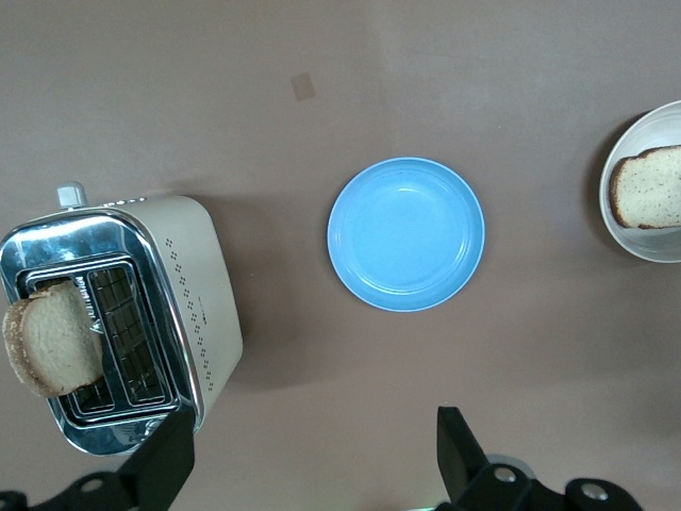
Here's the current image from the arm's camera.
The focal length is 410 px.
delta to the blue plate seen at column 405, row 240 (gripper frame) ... 3.6 inches right; 2.2 inches up; 15.1 inches forward
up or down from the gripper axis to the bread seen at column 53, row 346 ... Down
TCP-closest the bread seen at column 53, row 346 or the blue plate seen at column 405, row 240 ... The bread
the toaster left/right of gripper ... Left
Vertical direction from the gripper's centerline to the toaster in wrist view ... Up
